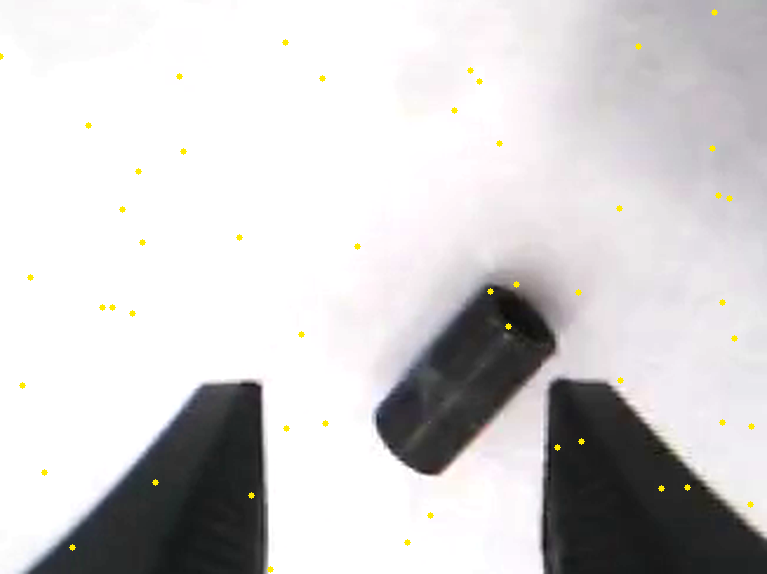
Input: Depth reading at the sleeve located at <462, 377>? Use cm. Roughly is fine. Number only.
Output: 21
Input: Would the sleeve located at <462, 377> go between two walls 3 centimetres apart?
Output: yes
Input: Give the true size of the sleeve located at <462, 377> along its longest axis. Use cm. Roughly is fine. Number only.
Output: 4
